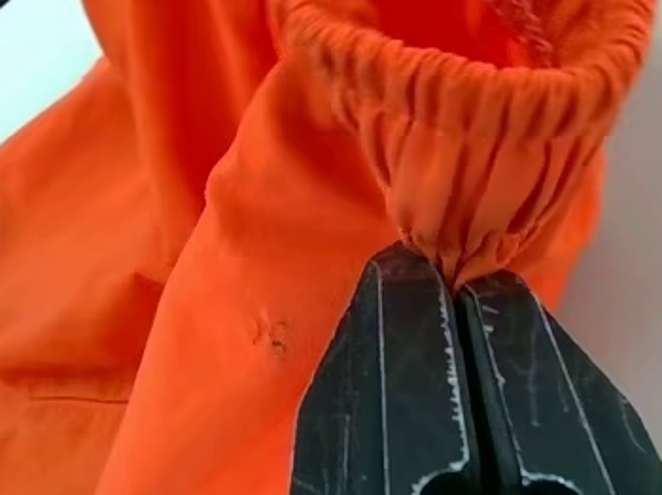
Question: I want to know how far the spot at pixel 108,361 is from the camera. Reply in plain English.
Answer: The camera sees the spot at pixel 108,361 at a depth of 22.1 cm.

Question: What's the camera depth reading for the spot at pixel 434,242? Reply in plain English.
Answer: The range from the camera to the spot at pixel 434,242 is 8.0 cm.

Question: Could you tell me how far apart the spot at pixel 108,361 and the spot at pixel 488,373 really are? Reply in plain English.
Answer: In the real scene, the spot at pixel 108,361 and the spot at pixel 488,373 are separated by 17.4 cm, point to point.

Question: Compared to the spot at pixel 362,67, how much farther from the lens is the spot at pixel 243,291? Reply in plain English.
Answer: The extra depth of the spot at pixel 243,291 over the spot at pixel 362,67 is 5.0 cm.

